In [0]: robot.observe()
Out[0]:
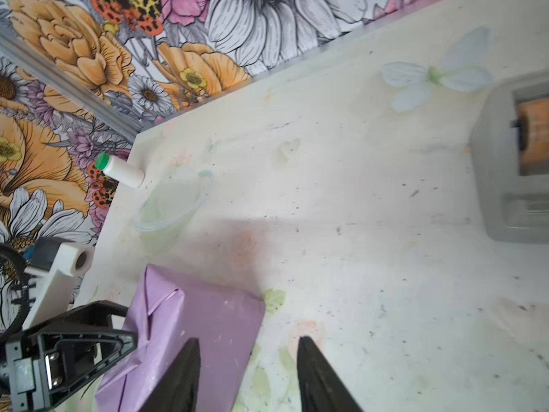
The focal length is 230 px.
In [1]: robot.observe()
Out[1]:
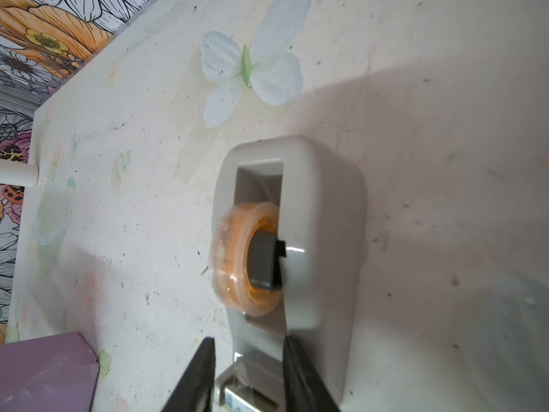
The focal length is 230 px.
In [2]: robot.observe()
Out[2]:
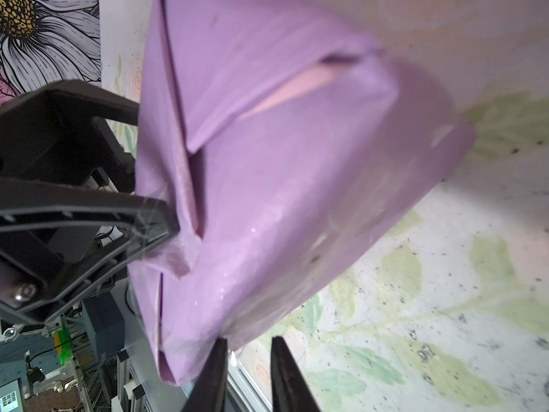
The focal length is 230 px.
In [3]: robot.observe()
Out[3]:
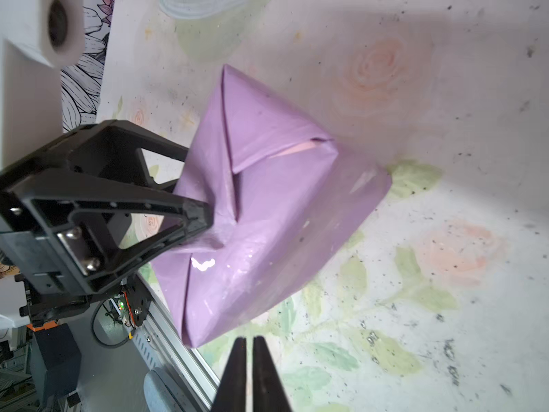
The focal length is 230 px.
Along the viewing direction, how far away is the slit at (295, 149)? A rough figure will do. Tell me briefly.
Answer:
Looks like 97 mm.
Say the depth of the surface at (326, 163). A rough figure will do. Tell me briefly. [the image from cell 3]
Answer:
Depth: 93 mm.
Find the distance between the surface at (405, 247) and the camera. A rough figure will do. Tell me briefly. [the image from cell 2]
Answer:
It's roughly 159 mm from the lens.
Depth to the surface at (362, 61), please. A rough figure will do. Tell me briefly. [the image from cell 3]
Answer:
Maybe 216 mm.
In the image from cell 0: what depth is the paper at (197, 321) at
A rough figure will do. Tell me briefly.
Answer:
The camera is 210 mm from the paper at (197, 321).
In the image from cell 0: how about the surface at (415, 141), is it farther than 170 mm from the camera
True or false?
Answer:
true
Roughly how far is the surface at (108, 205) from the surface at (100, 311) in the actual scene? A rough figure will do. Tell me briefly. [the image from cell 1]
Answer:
It comes to 123 mm.
